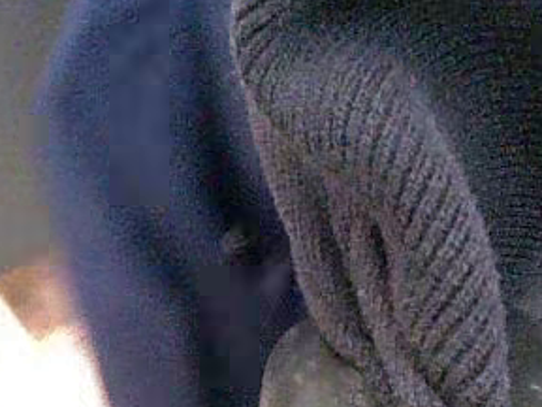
Query: What's the range from the camera to the spot at pixel (350, 125)? Tell me briefly.
Result: Around 6.3 cm.
Query: Compute the depth of the dark knitted garment near (499, 87) in camera coordinates. Answer in a sentence.
Result: I'd estimate 7.6 cm.
Query: i need the depth for the spot at pixel (358, 240)
Answer in a sentence.
Result: It's roughly 6.7 cm from the lens.
Query: I want to know how far the spot at pixel (467, 396) is from the camera. Tell me briefly.
Result: Depth: 5.8 cm.
Query: What's the camera depth reading for the spot at pixel (411, 274)? Tell me briefly.
Result: About 6.1 cm from the camera.
Query: Say the depth of the spot at pixel (337, 200). Tell me briefly.
Result: Around 6.7 cm.
Query: Can you tell how far the spot at pixel (268, 80) is from the camera? Tell me briefly.
Result: Roughly 6.8 cm.
